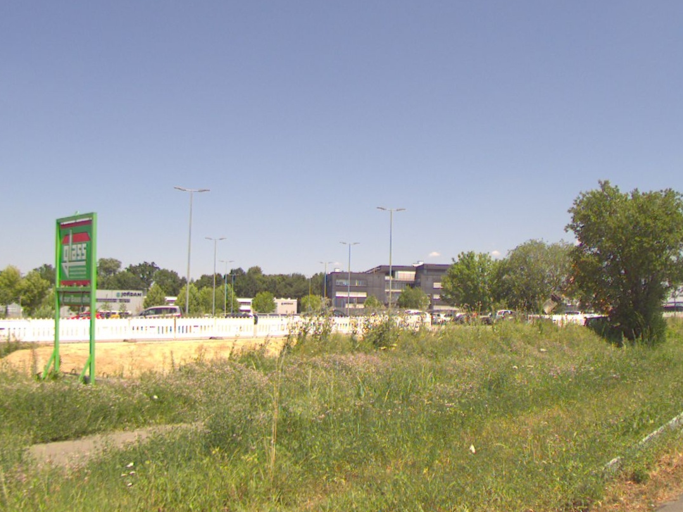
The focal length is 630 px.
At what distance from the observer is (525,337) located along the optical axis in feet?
81.1

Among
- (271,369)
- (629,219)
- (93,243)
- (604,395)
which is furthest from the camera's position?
(629,219)

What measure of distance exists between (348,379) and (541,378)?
6.66m

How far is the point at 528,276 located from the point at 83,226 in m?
57.1

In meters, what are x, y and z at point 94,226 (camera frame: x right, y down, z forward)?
(-4.85, -0.54, 12.24)

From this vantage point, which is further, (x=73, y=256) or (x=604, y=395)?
(x=73, y=256)

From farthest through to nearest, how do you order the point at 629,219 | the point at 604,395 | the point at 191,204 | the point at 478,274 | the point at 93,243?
the point at 478,274 → the point at 191,204 → the point at 629,219 → the point at 93,243 → the point at 604,395

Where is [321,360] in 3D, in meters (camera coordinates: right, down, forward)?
(-0.51, 2.53, 15.75)

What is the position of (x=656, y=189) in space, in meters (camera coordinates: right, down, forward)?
(15.57, -3.15, 31.63)

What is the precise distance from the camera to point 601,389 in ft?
31.5

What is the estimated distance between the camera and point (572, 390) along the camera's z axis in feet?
29.0

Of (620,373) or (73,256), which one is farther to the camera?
(73,256)

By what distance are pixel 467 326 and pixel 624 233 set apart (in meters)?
11.3

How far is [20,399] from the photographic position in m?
9.98

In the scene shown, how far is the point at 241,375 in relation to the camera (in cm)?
1297

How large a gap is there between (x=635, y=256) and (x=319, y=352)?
19.8 meters

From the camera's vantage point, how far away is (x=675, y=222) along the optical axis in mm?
29304

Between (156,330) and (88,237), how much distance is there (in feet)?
60.6

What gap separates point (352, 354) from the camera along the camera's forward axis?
17.1 metres

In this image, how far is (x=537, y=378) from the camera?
9579 millimetres

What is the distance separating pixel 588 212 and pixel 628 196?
77.3 inches

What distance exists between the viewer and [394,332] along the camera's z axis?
19267 mm

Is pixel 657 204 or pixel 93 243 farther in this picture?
pixel 657 204
